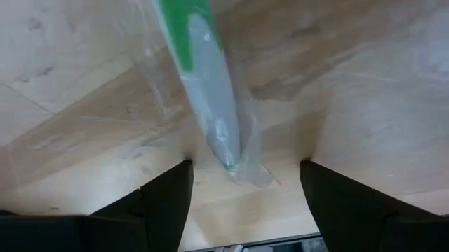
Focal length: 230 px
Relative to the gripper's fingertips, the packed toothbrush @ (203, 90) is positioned 18 millimetres left, 41 millimetres up and 21 millimetres back.
